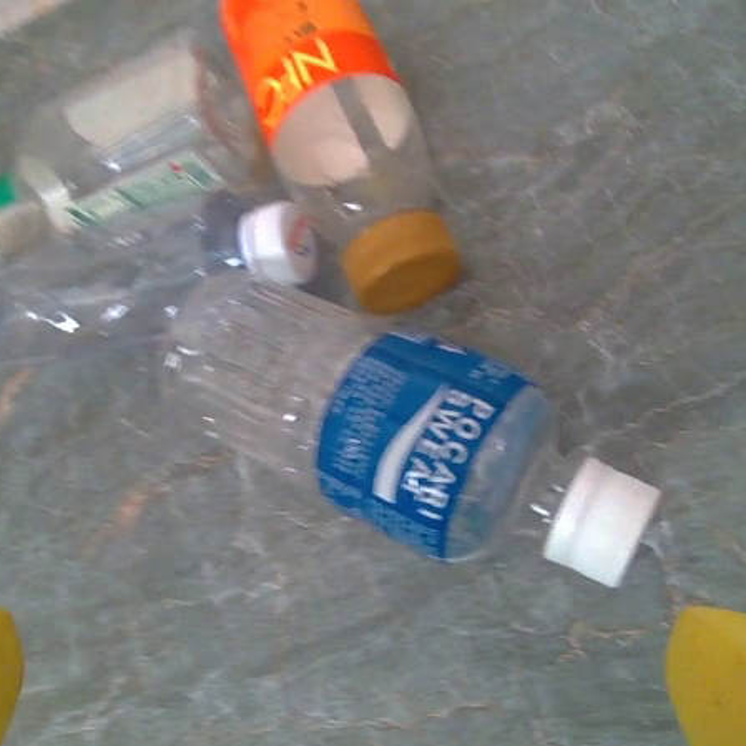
- If a wiper moved leftward across the whole photo, which would it pass later, the crumpled bottle at x=102, y=308 or the blue-label bottle at x=417, y=441?
- The crumpled bottle.
- In image coordinates where x increases rightward, what sign, positive or negative, does the horizontal displacement from the blue-label bottle at x=417, y=441 to the crumpled bottle at x=102, y=308 have?
- Negative.
- Suppose two grippers wait at opposite side edges of the image. Which one, left or right, has the shorter reach to the green-label bottle at x=87, y=183?
- Left.
